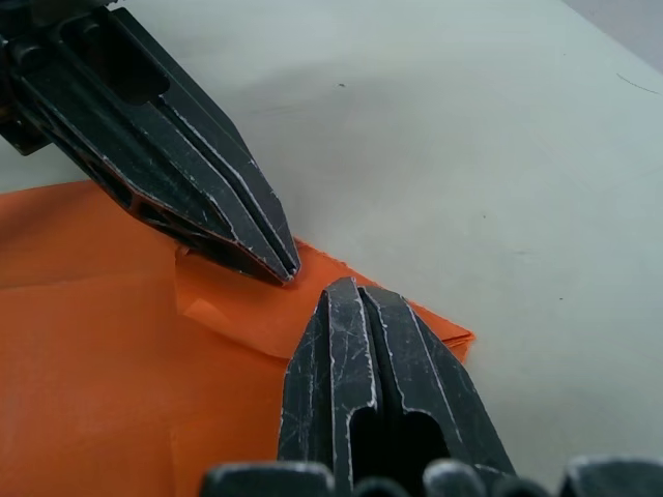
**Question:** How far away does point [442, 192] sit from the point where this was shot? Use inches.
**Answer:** 5.7 in or so.

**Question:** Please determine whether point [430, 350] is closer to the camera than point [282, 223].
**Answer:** yes

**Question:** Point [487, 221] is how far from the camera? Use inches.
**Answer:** Around 5.5 in.

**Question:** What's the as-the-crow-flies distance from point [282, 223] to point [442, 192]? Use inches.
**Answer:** Roughly 2.7 in.

